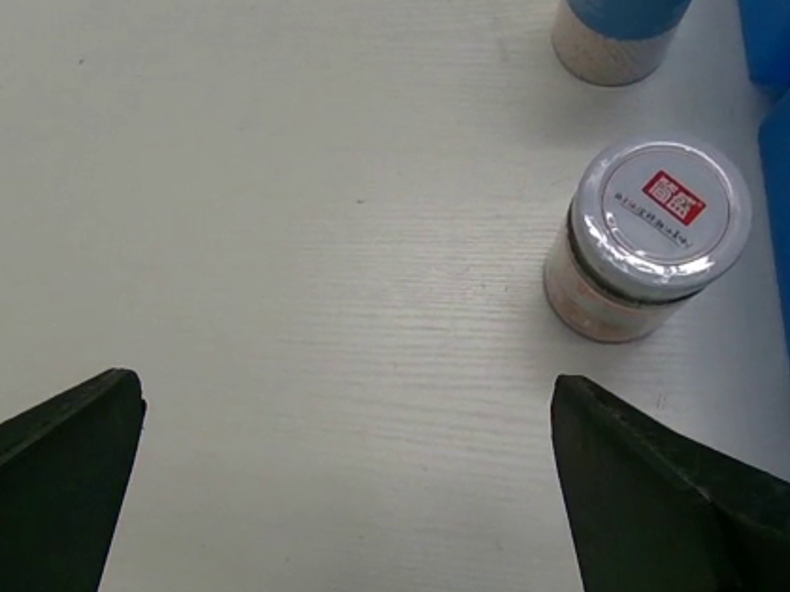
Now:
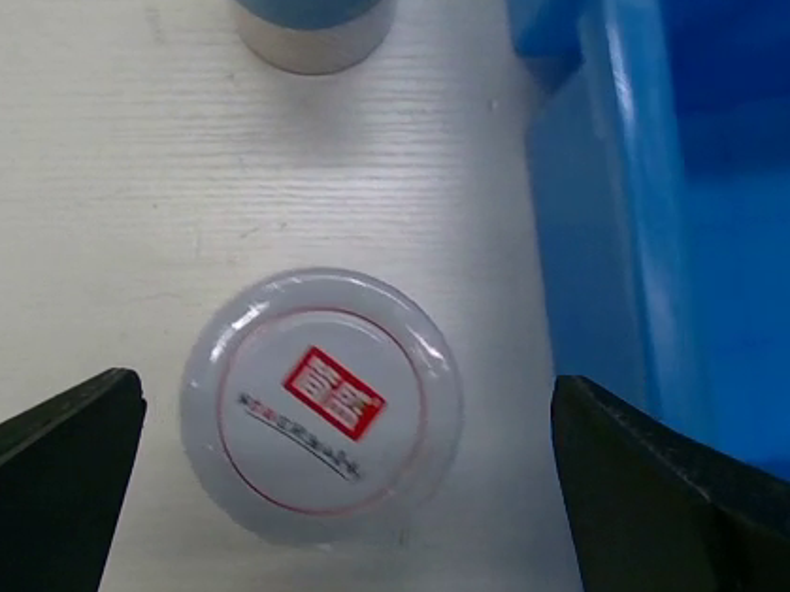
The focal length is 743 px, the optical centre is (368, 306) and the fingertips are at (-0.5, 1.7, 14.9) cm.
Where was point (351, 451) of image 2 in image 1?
[683, 231]
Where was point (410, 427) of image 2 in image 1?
[719, 227]
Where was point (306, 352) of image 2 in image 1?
[657, 173]
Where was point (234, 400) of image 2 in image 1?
[613, 197]
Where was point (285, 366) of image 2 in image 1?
[645, 180]
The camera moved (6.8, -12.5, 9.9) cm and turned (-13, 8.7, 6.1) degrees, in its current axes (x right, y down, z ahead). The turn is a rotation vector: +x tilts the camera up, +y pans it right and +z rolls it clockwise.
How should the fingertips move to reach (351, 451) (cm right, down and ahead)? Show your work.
In image 1: (683, 231)
Lens distortion: small
With the camera's turn undone = (683, 231) rotated by (13, -8.7, -6.1) degrees = (551, 34)
Parallax in y = 34 - 451 = -417 px
Pixels from centre = 34 - 306 = -272 px
Depth = (focal length * move down - pixels from centre * move ahead) / parallax = (743 * (-12.5) - (-272) * 9.9) / (-417) = (-9287.5 - (-2692.8)) / (-417) = -6594.7 / (-417) = 15.8 cm
Right of the camera = (x - centre x) * depth / focal length = (351 - 368) * 15.8 / 743 = -0.4 cm
Down from the camera = (y - centre y) * depth / focal length = (451 - 306) * 15.8 / 743 = 3.1 cm
Offset = (right, down, depth) - fingertips = (-0.4, 3.1, 15.8) - (-0.5, 1.7, 14.9) = (0.1, 1.4, 0.9) cm
Would the fingertips close on that exact spot? maybe
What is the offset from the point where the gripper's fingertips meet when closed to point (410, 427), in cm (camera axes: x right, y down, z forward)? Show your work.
In image 1: (719, 227)
Lens distortion: small
With the camera's turn undone = (719, 227) rotated by (13, -8.7, -6.1) degrees = (585, 27)
Parallax in y = 27 - 427 = -400 px
Pixels from centre = 27 - 306 = -279 px
Depth = (focal length * move down - pixels from centre * move ahead) / parallax = (743 * (-12.5) - (-279) * 9.9) / (-400) = (-9287.5 - (-2762.1)) / (-400) = -6525.4 / (-400) = 16.3 cm
Right of the camera = (x - centre x) * depth / focal length = (410 - 368) * 16.3 / 743 = 0.9 cm
Down from the camera = (y - centre y) * depth / focal length = (427 - 306) * 16.3 / 743 = 2.7 cm
Offset = (right, down, depth) - fingertips = (0.9, 2.7, 16.3) - (-0.5, 1.7, 14.9) = (1.4, 1.0, 1.4) cm
Would the fingertips close on that exact spot? maybe
